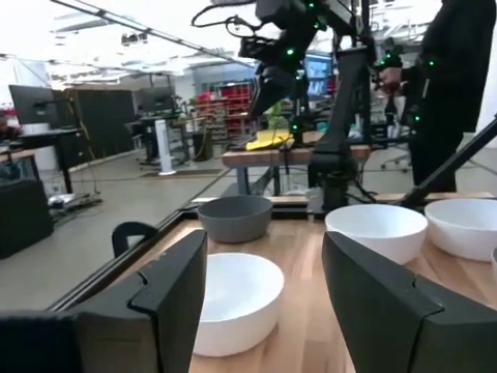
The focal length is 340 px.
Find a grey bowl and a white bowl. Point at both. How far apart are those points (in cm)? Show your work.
Grey bowl: pixel (243, 221), depth ≈ 66.1 cm
White bowl: pixel (386, 227), depth ≈ 61.5 cm
Gap in the image plane ≈ 26.2 cm
Depth gap = 66.1 - 61.5 = 4.6 cm
Total distance = √(gap in the image plane² + depth gap²) = √(26.2² + 4.6²) = 26.6 cm
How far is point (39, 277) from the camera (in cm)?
265.3
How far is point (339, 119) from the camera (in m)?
0.679
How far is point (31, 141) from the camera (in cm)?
367.6
